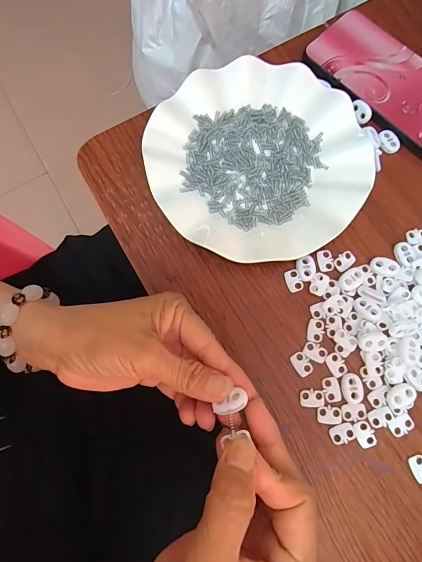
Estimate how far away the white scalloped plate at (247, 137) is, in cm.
29.0
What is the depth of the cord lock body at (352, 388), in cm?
26.0
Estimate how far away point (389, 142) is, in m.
0.304
